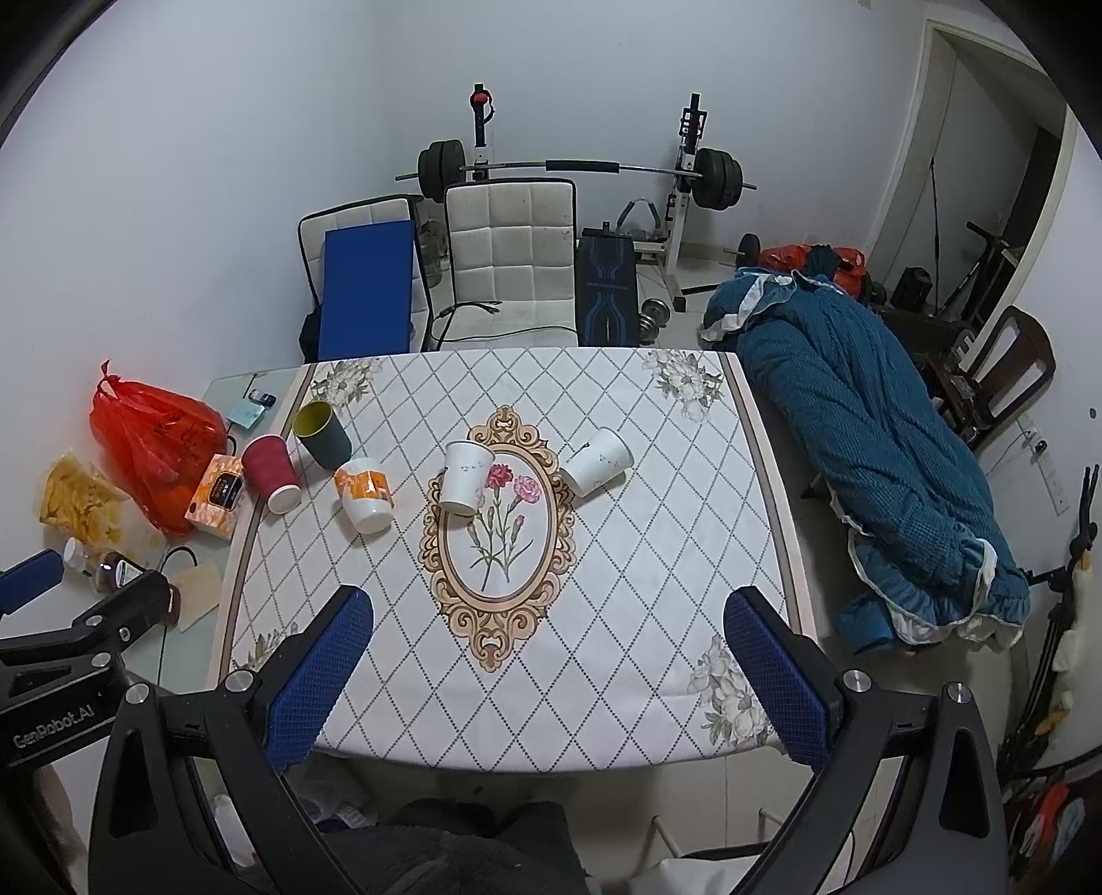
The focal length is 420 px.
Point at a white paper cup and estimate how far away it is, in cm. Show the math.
Pixel: (606, 455)
Endpoints: (571, 487), (622, 441)
Apparent size = √((622 - 571)² + (487 - 441)²) = 69 px
True size ≈ 9.6 cm
Distance = focal length · true size / apparent size = 420 · 9.6 / 69 = 58.4 cm
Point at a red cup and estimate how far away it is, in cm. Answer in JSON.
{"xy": [266, 461], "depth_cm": 56.2}
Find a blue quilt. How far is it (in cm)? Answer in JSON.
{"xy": [835, 405], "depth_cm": 116.2}
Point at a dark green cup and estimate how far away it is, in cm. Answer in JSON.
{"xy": [319, 430], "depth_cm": 55.5}
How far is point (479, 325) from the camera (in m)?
1.280
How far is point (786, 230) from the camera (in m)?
2.036
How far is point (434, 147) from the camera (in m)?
1.474
